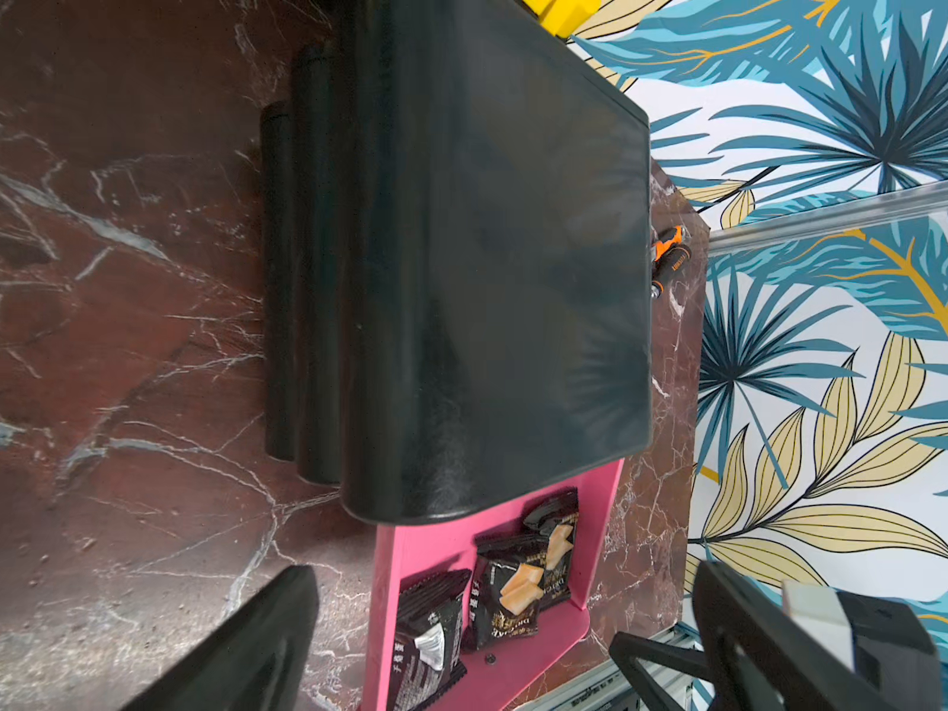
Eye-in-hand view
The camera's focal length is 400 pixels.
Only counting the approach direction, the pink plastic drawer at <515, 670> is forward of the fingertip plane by 8.0 cm.
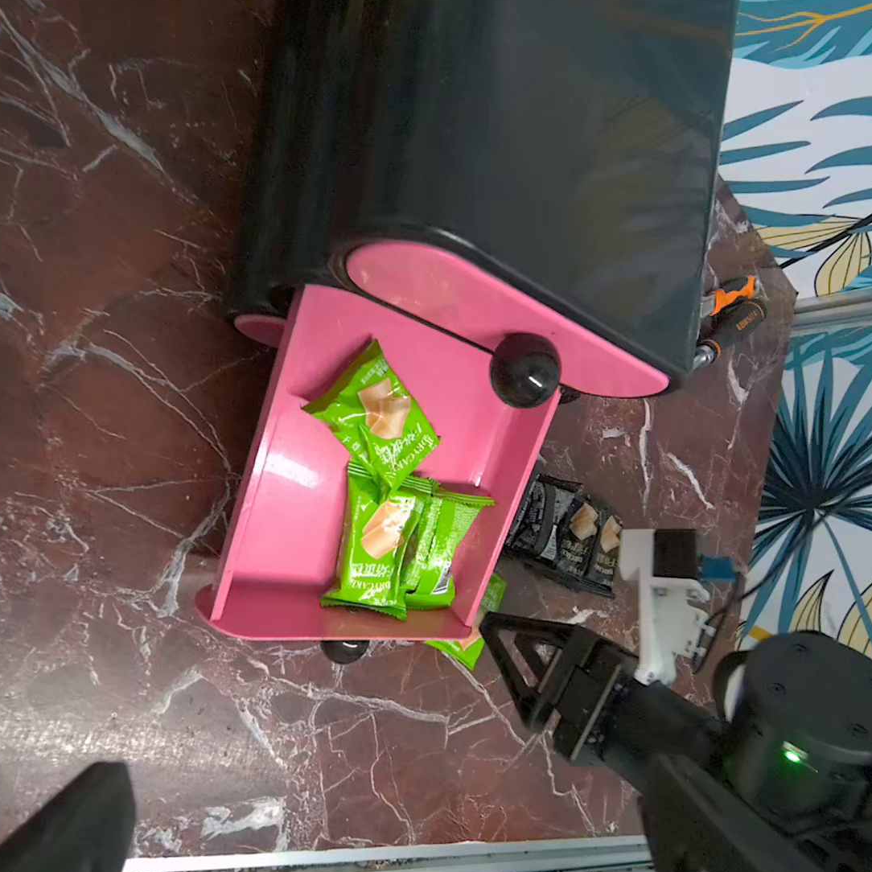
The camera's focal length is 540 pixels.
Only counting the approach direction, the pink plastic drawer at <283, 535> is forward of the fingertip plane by 19.2 cm.
